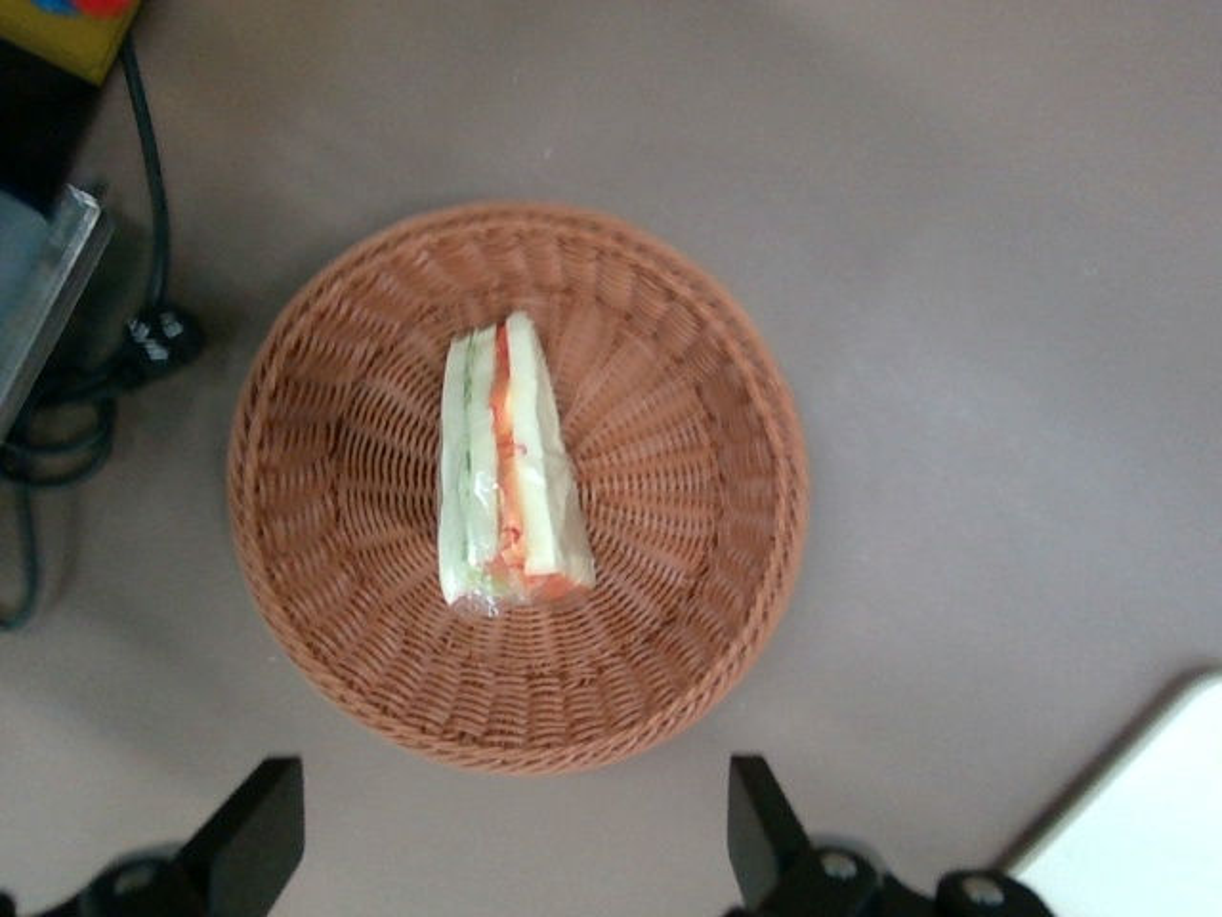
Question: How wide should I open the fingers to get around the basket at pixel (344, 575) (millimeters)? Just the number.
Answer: 293

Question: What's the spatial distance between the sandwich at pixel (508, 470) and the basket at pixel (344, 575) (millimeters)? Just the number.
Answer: 120

